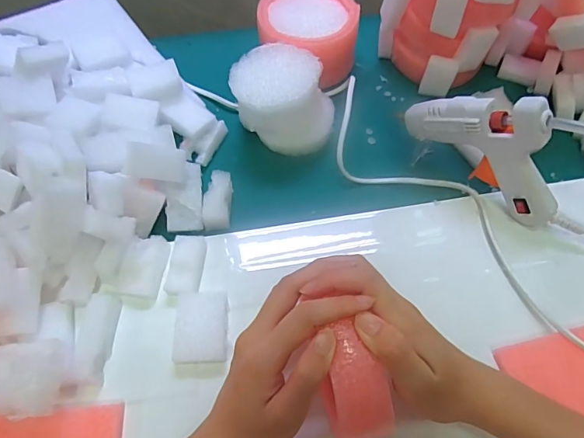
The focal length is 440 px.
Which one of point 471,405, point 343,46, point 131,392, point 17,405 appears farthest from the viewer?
point 343,46

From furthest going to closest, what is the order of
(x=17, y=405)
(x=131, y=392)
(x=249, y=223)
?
(x=249, y=223), (x=131, y=392), (x=17, y=405)

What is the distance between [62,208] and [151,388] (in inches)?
5.65

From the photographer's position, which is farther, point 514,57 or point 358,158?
point 514,57

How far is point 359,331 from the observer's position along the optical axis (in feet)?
0.778

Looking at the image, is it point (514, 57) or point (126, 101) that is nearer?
point (126, 101)

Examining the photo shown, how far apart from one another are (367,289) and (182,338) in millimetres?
150

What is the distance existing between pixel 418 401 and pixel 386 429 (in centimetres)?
2.5

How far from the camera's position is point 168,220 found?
378 millimetres

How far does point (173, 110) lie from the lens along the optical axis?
0.421 m

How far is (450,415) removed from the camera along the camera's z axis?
0.787 ft

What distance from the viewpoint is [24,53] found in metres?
0.385

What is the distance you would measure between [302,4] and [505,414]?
402 mm

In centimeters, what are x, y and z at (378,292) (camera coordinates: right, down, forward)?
(4.9, 4.2, 24.4)

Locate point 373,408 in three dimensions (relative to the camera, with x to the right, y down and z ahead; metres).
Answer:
(0.045, 0.104, 0.235)

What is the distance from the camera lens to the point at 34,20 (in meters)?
0.444

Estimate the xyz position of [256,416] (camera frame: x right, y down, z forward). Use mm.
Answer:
(-19, 105, 230)

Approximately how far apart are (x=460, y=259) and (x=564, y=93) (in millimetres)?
212

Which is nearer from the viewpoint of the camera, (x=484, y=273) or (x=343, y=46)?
(x=484, y=273)

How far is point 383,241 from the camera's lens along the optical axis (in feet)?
1.230

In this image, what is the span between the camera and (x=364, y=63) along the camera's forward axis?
1.598 ft

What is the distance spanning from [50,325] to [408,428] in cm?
26.9

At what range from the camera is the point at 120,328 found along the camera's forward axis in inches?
13.37
